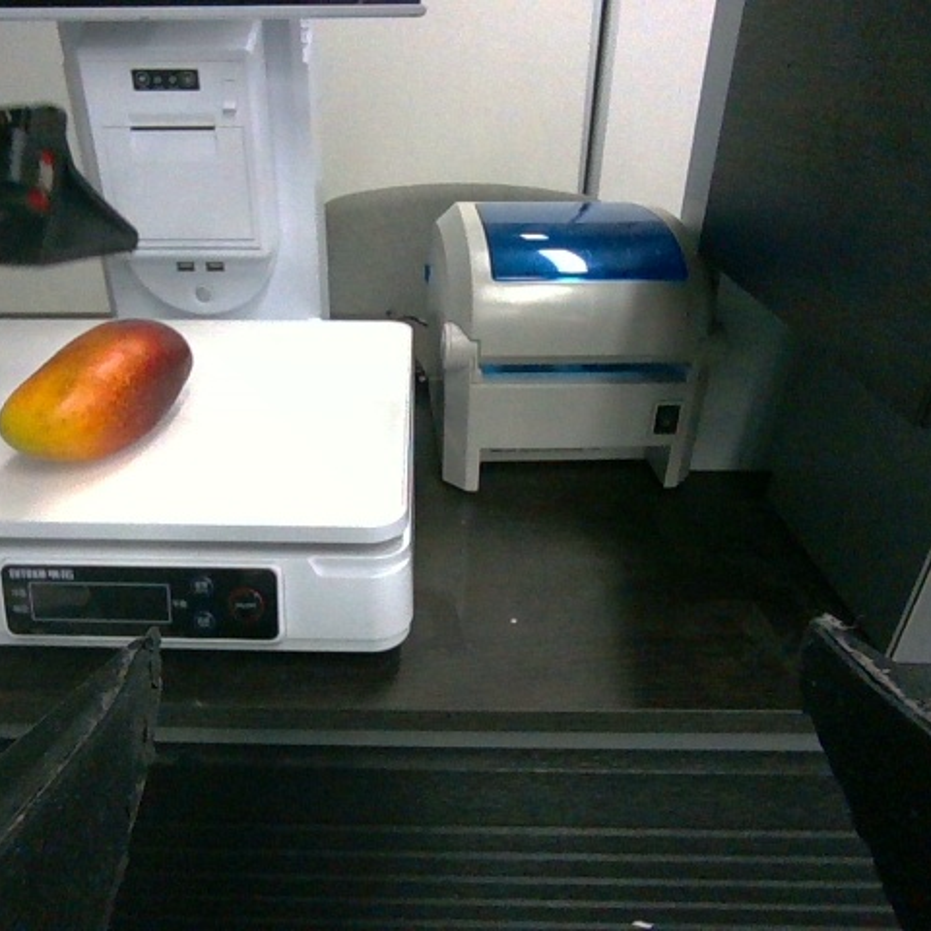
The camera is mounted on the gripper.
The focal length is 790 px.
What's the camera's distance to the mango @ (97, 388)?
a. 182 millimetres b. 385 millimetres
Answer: b
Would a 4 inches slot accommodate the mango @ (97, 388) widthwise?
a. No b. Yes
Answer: b
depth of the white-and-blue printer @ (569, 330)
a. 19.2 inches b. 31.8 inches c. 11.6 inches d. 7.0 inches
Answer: a
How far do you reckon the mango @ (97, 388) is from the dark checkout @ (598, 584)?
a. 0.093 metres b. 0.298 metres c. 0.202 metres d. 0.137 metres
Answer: b
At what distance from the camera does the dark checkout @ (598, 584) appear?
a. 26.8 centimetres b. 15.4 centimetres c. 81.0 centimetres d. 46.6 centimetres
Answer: d
